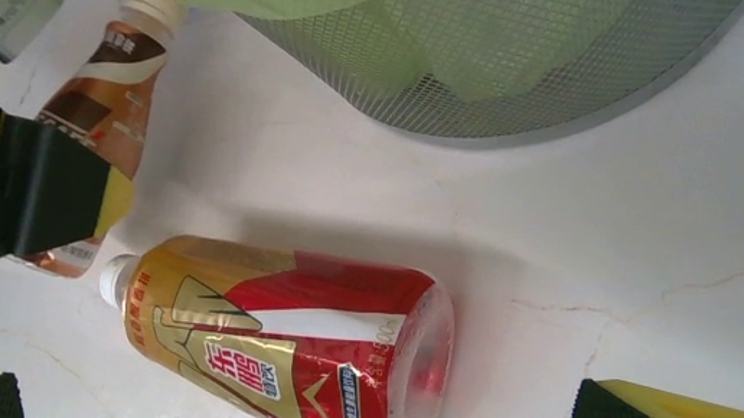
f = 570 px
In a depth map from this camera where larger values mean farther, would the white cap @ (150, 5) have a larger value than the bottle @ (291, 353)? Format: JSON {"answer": "yes"}
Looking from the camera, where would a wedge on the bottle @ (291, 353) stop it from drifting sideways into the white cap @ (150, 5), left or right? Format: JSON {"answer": "left"}
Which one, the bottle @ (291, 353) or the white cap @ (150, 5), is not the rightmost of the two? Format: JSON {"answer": "the white cap"}
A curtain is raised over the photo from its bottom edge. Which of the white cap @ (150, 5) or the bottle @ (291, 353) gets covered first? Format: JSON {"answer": "the bottle"}
